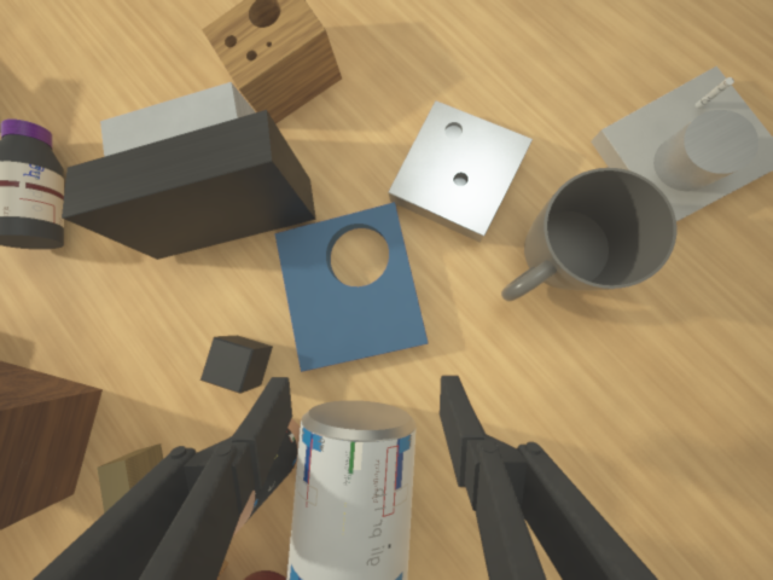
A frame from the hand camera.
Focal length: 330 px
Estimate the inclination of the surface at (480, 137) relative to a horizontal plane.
Roughly 0°
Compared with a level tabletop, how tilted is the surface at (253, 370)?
Roughly 89°
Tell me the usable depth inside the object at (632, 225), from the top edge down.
Roughly 2 in
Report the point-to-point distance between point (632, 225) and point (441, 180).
Roughly 5 in
